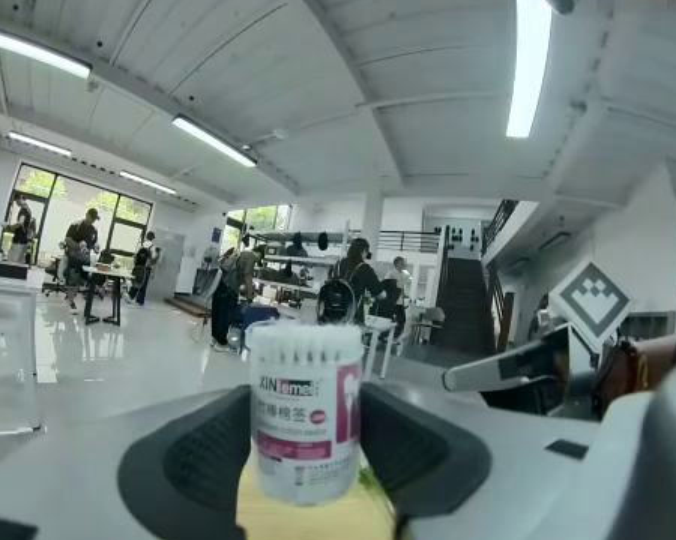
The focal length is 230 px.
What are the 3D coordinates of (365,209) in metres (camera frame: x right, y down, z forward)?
(0.443, -0.944, 3.501)

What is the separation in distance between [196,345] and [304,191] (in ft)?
10.422

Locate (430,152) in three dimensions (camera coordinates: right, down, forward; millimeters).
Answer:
(1179, -1457, 2628)

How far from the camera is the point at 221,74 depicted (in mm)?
1618

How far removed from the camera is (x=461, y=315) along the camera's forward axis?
5583 mm

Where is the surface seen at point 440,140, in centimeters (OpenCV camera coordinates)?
(121.9, -148.4, 237.7)

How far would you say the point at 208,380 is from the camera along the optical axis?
1.764m

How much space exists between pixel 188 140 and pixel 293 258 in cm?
242.0

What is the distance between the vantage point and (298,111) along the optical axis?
219.7 cm

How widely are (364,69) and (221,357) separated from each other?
3.307 m

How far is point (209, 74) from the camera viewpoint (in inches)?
62.71

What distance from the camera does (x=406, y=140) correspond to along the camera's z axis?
249.7 centimetres

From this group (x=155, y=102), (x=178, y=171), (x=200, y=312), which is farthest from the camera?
(x=200, y=312)

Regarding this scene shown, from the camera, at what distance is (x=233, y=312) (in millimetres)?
2720

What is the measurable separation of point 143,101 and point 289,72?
1633 mm

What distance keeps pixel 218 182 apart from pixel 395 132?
3.515 metres

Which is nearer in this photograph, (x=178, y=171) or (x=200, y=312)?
(x=178, y=171)

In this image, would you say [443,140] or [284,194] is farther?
[284,194]

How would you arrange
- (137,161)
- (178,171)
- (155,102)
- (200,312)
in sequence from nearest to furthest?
(155,102) < (137,161) < (178,171) < (200,312)

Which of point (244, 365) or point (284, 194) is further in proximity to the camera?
point (284, 194)

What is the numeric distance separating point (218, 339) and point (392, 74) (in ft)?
11.351

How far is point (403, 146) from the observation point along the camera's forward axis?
2.617 m

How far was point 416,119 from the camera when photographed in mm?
2124
